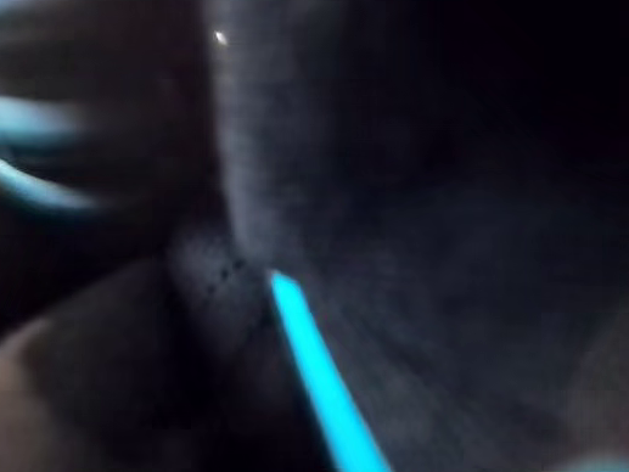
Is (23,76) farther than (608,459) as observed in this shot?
Yes

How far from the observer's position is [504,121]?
8.2 cm

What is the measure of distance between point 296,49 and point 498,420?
84mm

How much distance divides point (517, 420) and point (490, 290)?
0.087ft

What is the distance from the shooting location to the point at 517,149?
53mm

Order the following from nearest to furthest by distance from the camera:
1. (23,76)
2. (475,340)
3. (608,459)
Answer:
(608,459) < (23,76) < (475,340)

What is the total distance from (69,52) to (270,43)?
1.47 inches

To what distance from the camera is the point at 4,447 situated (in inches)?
3.33

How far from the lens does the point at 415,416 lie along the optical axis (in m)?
0.08

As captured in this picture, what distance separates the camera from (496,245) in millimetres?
85

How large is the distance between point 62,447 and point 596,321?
3.67 inches

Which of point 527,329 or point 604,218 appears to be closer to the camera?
point 604,218

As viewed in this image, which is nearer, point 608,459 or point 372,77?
point 608,459

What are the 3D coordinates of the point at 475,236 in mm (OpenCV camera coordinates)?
(35, 0, 88)

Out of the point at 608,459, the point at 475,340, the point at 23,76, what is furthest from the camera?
the point at 475,340

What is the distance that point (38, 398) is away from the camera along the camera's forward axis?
0.07 metres

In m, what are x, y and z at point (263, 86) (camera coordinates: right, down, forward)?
(-0.012, -0.033, 0.085)

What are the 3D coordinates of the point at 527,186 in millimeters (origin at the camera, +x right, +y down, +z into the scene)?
(43, -10, 81)

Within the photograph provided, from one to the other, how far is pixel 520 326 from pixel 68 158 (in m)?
0.09

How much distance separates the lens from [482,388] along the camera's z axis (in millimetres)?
74

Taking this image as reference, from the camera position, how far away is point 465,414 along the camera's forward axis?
7.5 cm

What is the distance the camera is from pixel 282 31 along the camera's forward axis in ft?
0.27
